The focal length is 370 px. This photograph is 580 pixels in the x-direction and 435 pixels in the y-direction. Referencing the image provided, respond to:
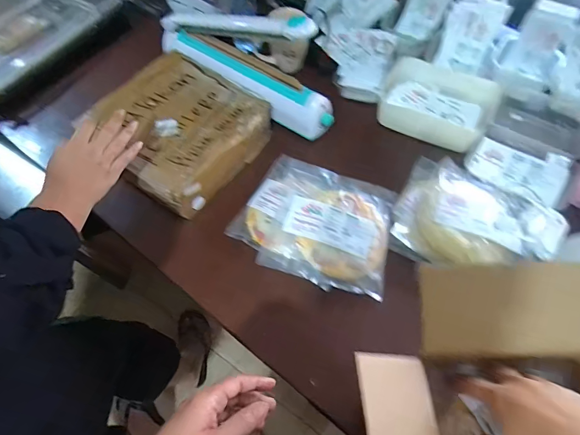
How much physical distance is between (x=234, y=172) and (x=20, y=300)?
425 mm

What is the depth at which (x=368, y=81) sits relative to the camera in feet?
2.387

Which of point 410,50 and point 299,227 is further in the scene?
point 410,50

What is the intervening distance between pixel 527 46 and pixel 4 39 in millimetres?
1160

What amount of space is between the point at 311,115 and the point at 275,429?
972 millimetres

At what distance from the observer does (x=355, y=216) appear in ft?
2.056

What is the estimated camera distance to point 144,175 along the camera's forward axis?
61.5 cm

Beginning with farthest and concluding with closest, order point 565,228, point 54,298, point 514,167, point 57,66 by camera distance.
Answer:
point 57,66
point 514,167
point 565,228
point 54,298

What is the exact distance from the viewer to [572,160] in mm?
638

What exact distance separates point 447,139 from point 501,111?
5.59 inches

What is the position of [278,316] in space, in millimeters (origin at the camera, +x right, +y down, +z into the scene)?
(-20, 172, 649)

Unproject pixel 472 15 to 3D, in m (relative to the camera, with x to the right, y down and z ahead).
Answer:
(0.358, -0.396, 0.727)

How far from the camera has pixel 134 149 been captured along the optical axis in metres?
0.562

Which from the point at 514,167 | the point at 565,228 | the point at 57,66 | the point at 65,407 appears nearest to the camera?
the point at 65,407

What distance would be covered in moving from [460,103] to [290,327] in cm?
54.6

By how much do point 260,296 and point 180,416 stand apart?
338 mm

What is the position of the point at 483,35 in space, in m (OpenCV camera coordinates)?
(0.381, -0.359, 0.731)

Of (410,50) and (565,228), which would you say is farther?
(410,50)

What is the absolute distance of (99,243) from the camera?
4.137 ft

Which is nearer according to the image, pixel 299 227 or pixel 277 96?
pixel 299 227

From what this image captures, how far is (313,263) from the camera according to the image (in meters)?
0.599

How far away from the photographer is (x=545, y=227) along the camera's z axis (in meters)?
0.597

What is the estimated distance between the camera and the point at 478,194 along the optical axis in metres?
0.642
